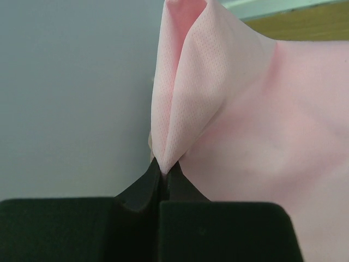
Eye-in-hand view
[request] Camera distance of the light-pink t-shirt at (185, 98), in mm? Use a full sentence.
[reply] The distance between the lens and the light-pink t-shirt at (185, 98) is 113 mm.
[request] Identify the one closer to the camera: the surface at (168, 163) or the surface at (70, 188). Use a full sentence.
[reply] In the comparison between the surface at (168, 163) and the surface at (70, 188), the closer to the camera is the surface at (168, 163).
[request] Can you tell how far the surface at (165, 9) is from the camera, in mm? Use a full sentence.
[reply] The camera sees the surface at (165, 9) at a depth of 121 mm.
